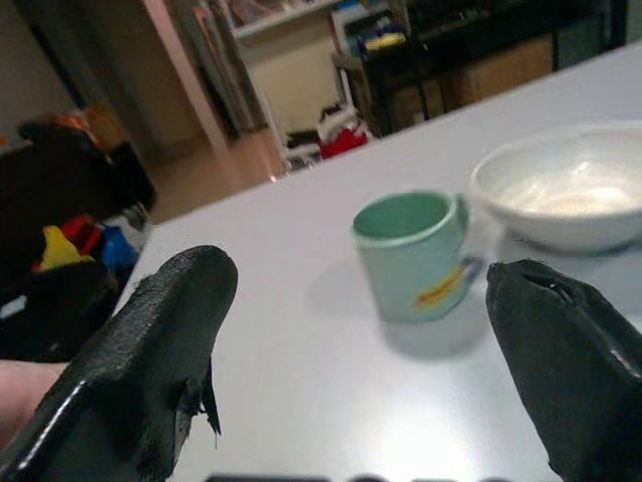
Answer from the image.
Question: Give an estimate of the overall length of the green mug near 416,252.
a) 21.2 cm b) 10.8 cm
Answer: b

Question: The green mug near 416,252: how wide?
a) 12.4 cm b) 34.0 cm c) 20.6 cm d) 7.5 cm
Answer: d

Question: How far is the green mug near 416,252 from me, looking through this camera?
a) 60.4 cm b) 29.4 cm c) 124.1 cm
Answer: b

